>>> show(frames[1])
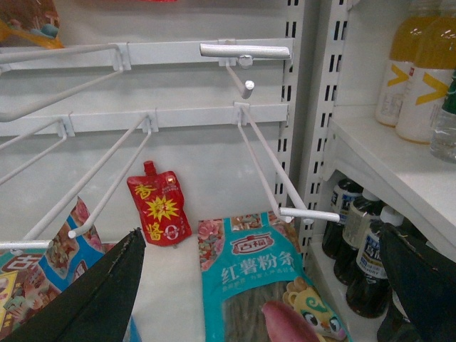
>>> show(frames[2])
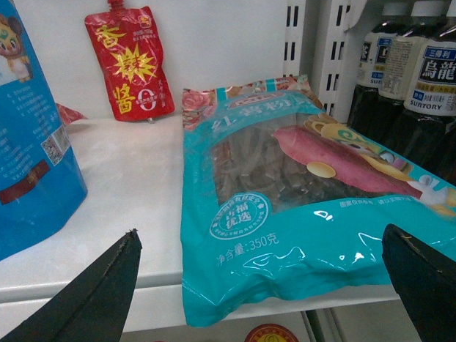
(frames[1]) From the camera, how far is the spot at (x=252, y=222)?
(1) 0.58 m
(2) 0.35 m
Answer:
1
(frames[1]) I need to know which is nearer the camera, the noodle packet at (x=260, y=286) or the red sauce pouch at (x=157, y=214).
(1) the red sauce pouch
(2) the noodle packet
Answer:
2
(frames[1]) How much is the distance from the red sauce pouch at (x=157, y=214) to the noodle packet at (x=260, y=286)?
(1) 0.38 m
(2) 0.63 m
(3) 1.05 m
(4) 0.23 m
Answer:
4
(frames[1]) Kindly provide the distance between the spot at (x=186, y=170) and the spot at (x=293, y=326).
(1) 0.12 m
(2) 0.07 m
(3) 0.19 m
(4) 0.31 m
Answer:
4
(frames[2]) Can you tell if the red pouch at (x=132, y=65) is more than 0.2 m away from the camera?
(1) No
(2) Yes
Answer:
2
